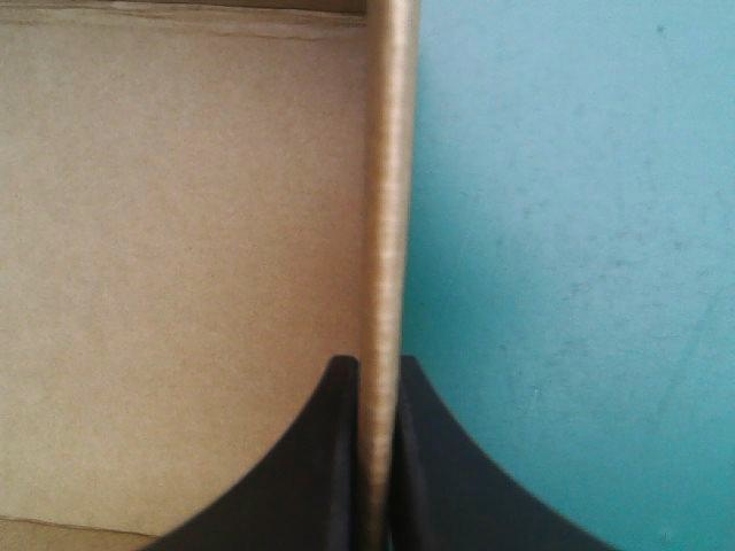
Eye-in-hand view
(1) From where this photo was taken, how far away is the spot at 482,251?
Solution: 19.5 cm
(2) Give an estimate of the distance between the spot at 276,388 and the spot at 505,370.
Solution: 7.9 cm
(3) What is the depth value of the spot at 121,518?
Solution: 20.4 cm
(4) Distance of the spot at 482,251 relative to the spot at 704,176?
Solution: 7.5 cm
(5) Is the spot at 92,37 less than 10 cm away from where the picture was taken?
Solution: nope
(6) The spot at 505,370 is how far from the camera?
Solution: 19.8 cm
